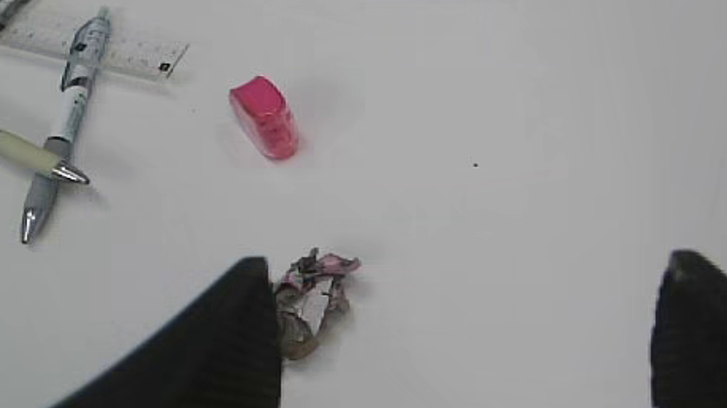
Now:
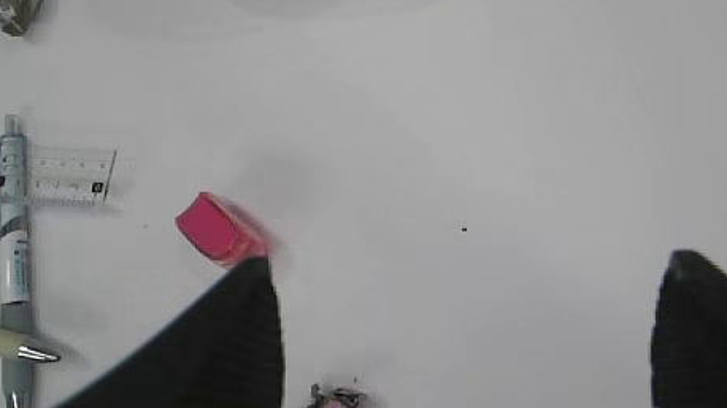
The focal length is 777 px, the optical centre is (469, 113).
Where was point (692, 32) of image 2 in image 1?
[699, 59]
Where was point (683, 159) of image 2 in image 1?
[678, 147]
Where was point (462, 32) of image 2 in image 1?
[504, 24]
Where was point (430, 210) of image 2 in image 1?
[448, 144]
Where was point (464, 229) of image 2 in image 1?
[474, 166]
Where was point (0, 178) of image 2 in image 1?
[82, 45]
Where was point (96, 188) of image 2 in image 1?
[162, 67]
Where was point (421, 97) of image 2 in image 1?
[458, 62]
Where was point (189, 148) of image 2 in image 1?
[250, 61]
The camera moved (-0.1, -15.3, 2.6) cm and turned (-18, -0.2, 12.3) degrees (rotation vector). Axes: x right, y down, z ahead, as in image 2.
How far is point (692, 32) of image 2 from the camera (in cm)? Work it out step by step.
In image 1: (699, 59)
Lens distortion: small
Without the rotation = (699, 59) rotated by (18, 0.2, -12.3) degrees = (676, -253)
Disparity in y = -253 - 32 = -285 px
Pixels from centre = -253 - 113 = -366 px
Depth = (focal length * move down - pixels from centre * move ahead) / disparity = (777 * (-15.3) - (-366) * 2.6) / (-285) = (-11888.1 - (-951.6)) / (-285) = -10936.5 / (-285) = 38.4 cm
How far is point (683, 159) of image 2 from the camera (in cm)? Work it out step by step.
In image 1: (678, 147)
Lens distortion: small
Without the rotation = (678, 147) rotated by (18, 0.2, -12.3) degrees = (666, -150)
Disparity in y = -150 - 159 = -309 px
Pixels from centre = -150 - 113 = -263 px
Depth = (focal length * move down - pixels from centre * move ahead) / disparity = (777 * (-15.3) - (-263) * 2.6) / (-309) = (-11888.1 - (-683.8)) / (-309) = -11204.3 / (-309) = 36.3 cm
